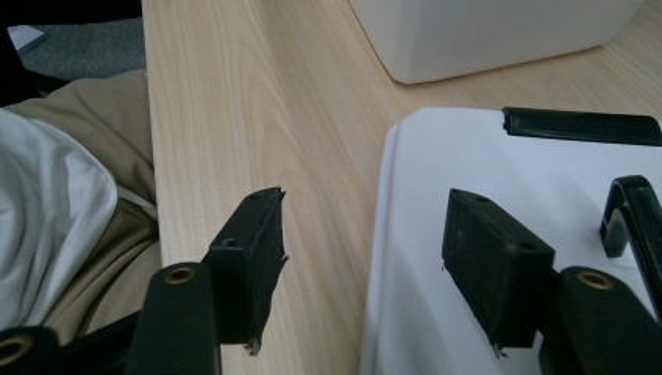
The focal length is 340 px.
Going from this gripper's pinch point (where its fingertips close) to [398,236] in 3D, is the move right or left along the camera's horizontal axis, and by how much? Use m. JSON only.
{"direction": "right", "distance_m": 0.022}

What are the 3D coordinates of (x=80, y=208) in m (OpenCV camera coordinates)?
(-0.193, 0.017, 0.260)

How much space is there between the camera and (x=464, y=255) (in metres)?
0.089

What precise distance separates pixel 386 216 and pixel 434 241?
0.025 m

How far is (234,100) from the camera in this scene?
219 mm

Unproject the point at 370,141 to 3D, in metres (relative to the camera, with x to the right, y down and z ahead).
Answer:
(0.023, -0.027, 0.198)

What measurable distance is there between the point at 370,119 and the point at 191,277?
162 mm

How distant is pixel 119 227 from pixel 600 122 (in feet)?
1.084

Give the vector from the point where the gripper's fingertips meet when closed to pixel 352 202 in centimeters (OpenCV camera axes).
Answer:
(0.2, 0.1, 6.5)

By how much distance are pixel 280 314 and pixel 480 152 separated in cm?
12.0

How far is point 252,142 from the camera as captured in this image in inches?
7.90

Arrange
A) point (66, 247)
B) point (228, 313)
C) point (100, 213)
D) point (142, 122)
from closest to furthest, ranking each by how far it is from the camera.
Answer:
point (228, 313), point (66, 247), point (100, 213), point (142, 122)

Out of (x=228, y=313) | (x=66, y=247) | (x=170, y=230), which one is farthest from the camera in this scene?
(x=66, y=247)

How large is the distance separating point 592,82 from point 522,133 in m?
0.104

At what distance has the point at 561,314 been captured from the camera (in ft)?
0.207

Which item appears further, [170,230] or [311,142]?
[311,142]

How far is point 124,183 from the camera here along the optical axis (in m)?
0.305

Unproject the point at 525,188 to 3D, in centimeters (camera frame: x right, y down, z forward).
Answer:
(8.6, 0.1, 14.8)

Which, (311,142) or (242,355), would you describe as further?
(311,142)

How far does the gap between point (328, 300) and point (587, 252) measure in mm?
102

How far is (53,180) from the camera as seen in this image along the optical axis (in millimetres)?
261

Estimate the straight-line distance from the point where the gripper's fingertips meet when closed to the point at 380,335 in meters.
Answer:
0.060

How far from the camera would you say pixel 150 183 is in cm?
31.3

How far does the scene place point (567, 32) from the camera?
8.08 inches

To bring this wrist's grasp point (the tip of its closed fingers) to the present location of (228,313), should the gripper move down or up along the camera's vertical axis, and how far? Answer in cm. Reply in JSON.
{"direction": "down", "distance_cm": 2.1}

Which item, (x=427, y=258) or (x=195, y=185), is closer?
(x=427, y=258)

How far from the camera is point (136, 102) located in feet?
1.090
